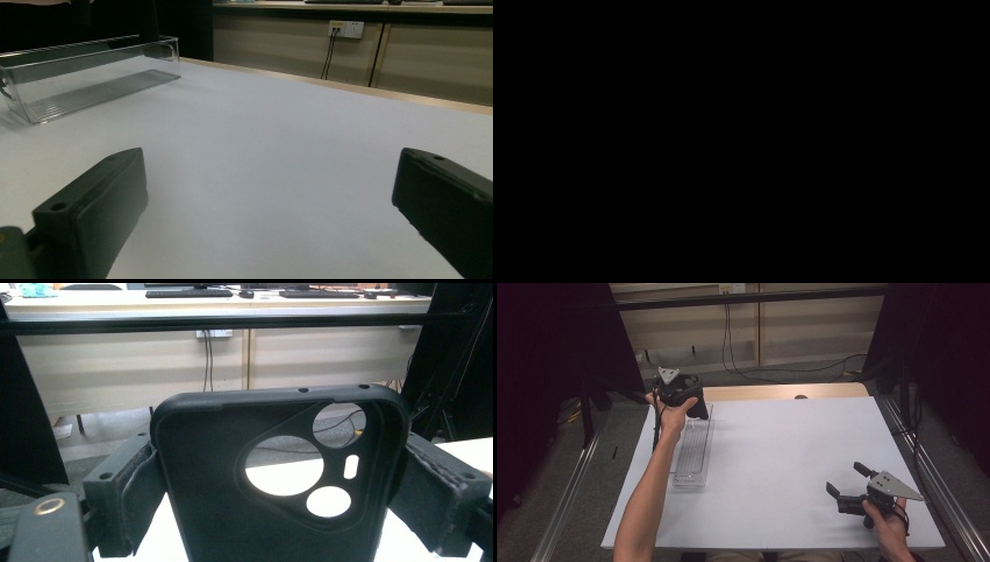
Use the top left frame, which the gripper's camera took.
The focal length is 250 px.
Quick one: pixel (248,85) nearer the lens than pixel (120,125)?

No

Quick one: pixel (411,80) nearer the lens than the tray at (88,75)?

No

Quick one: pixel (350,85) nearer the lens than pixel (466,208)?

No

